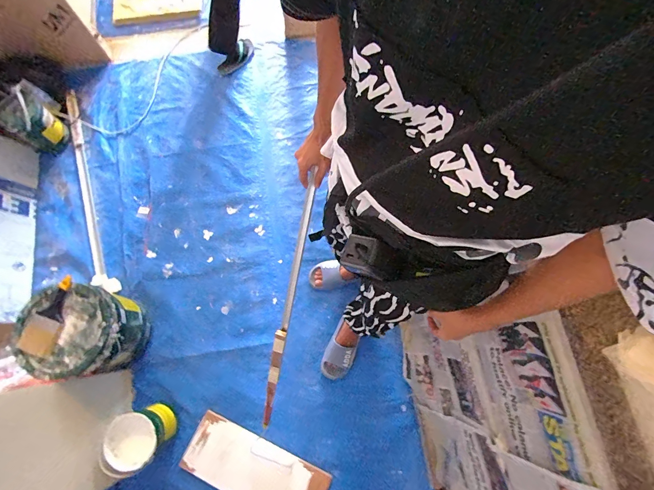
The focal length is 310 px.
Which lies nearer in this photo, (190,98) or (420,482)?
(420,482)

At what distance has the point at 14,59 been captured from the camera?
1538 millimetres

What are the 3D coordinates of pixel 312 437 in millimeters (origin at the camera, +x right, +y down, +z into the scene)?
(-61, 776, 1247)

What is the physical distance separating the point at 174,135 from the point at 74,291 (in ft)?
3.039

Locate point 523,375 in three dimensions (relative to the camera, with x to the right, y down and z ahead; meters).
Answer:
(0.382, 0.255, 0.621)

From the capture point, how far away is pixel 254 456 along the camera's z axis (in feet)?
3.950

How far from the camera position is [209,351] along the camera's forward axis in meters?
1.298

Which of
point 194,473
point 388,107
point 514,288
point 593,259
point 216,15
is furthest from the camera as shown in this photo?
point 216,15

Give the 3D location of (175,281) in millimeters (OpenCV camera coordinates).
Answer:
(-685, 164, 1383)

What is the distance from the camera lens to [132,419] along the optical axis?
1095 millimetres

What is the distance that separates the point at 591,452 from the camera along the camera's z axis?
0.491 metres

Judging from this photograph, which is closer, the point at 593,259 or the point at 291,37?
the point at 593,259

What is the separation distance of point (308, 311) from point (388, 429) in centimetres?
57.5

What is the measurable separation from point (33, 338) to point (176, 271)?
530 millimetres

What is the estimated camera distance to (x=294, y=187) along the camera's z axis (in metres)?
1.523

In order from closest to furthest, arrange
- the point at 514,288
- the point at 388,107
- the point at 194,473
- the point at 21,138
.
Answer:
the point at 388,107 → the point at 514,288 → the point at 194,473 → the point at 21,138

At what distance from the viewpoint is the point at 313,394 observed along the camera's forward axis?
4.254 ft

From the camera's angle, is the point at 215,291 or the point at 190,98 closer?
the point at 215,291

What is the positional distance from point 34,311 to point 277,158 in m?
1.131

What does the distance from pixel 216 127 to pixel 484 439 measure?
1707 mm

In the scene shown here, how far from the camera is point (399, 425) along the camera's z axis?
1.274m

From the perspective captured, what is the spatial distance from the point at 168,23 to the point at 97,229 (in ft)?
4.231

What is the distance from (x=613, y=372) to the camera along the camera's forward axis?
0.458 meters
